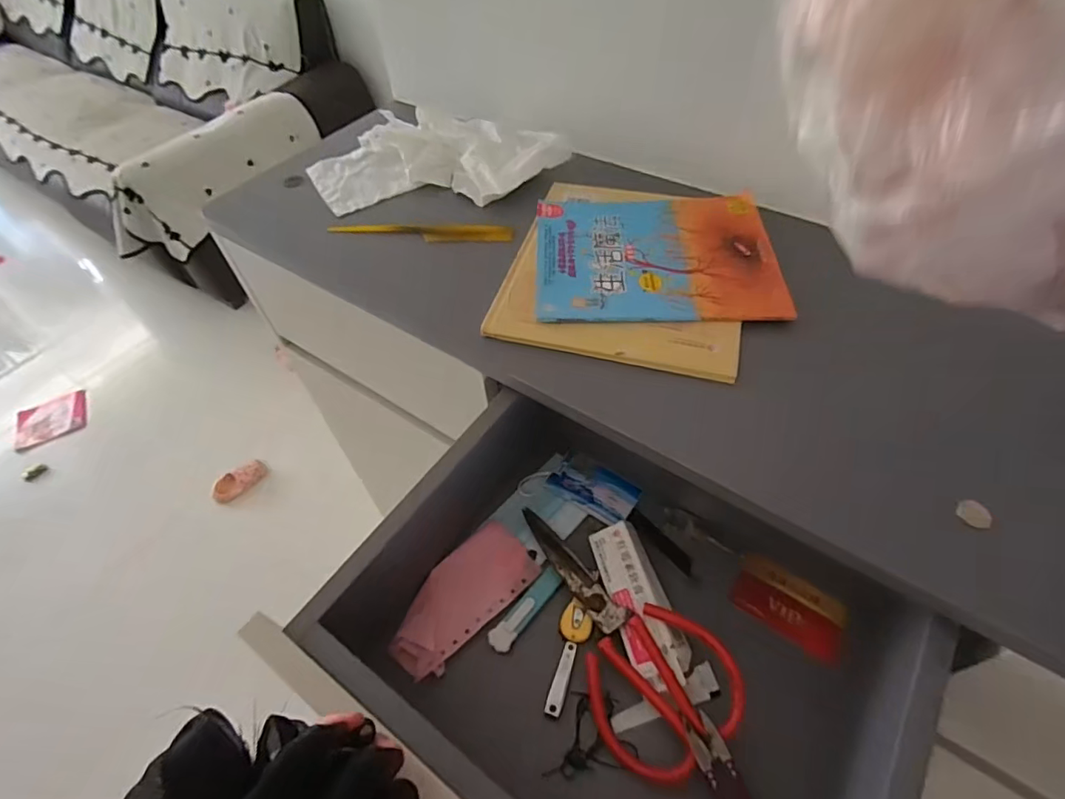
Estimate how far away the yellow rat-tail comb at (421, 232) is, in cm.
58.7
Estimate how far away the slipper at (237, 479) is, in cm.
152.8
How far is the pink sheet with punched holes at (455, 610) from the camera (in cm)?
46.2
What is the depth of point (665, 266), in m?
0.520
